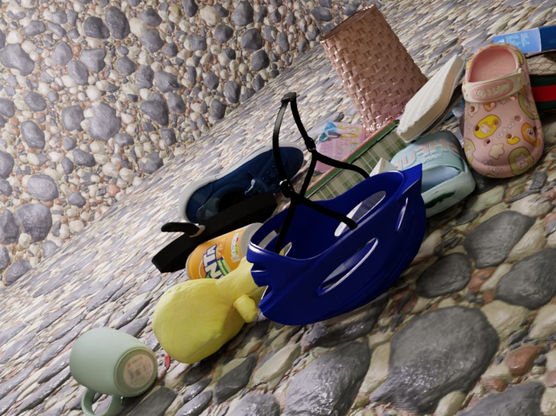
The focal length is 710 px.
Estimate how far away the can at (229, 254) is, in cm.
102.4
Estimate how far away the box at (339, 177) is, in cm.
101.2
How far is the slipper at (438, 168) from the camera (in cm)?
90.5
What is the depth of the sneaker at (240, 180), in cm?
131.4
